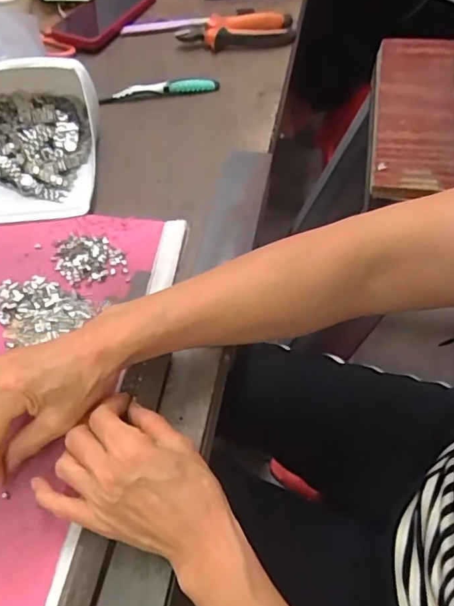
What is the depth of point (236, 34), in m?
0.68
